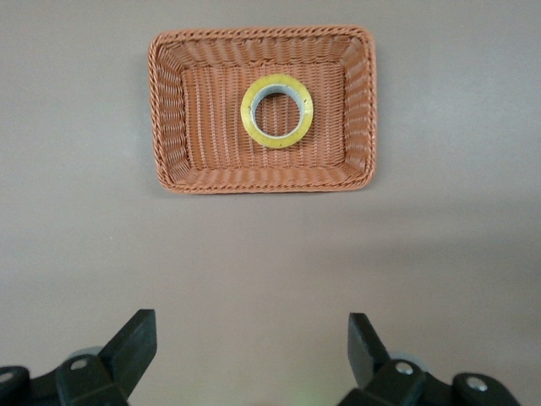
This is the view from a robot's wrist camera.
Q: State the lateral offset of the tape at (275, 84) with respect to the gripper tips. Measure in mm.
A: Right: 13 mm.
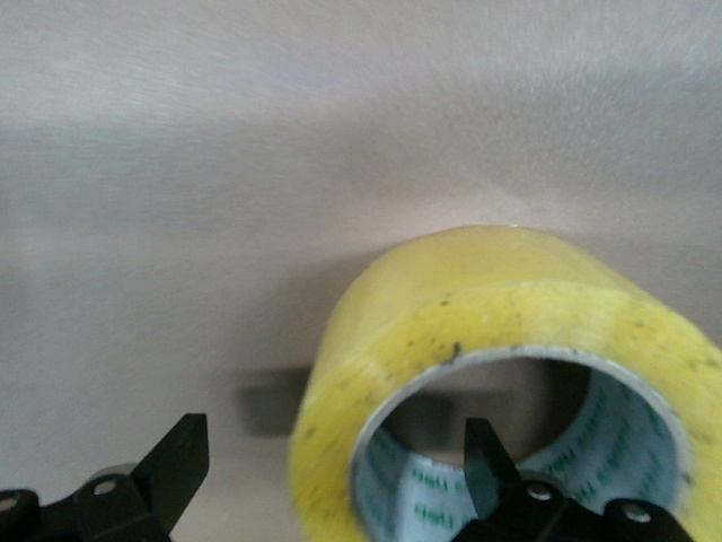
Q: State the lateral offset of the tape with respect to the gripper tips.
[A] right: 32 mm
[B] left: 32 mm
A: [A] right: 32 mm
